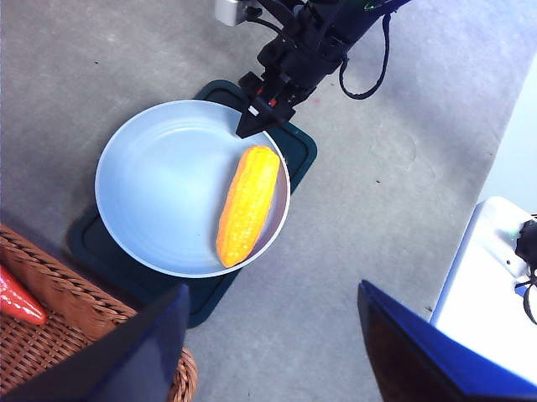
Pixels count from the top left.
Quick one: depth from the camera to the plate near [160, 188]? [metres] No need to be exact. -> 0.43 m
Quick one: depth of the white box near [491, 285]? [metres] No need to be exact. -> 0.47 m
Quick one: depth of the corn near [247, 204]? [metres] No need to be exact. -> 0.40 m
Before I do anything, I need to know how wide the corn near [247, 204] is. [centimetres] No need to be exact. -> 5 cm
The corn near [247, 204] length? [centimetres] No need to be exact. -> 14 cm
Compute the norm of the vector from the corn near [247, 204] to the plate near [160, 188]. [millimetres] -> 106 mm
